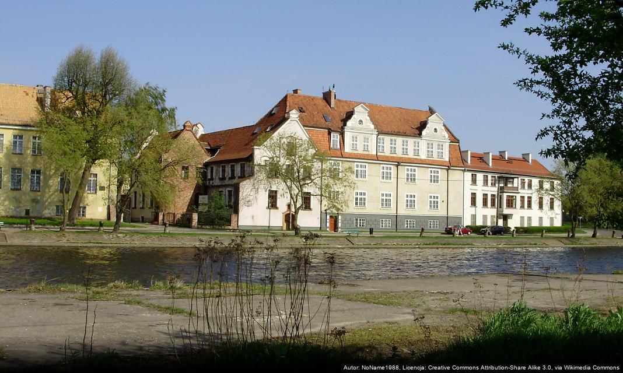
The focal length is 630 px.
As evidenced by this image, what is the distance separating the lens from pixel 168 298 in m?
12.8

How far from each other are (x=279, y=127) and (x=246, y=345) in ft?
192

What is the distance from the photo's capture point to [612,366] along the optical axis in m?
6.92

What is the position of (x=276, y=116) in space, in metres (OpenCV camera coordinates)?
(-3.86, -7.74, 69.62)

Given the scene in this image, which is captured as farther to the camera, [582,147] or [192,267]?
[192,267]

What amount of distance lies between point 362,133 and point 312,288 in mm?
57363

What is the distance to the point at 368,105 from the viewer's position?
76.5 meters

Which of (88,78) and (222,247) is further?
(88,78)

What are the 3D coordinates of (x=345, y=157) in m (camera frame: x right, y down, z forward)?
(3.85, -3.26, 70.69)

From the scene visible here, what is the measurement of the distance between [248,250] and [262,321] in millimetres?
2085

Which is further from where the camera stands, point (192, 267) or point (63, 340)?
point (192, 267)

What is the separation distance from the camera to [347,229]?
6931 centimetres

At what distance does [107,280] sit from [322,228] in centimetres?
4806

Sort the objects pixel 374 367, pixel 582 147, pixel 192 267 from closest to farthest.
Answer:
1. pixel 374 367
2. pixel 582 147
3. pixel 192 267

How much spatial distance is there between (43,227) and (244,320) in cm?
4249

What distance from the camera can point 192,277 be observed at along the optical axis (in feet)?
71.9

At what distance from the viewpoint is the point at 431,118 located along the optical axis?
77.1 meters

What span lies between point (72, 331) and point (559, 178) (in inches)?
2826

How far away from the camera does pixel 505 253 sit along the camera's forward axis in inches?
1886

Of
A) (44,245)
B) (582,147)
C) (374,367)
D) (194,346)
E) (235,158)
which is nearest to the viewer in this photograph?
(374,367)

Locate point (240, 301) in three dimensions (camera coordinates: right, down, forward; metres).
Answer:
(-0.95, 1.54, 8.40)

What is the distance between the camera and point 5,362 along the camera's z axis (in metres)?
7.03

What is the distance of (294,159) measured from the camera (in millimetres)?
57625
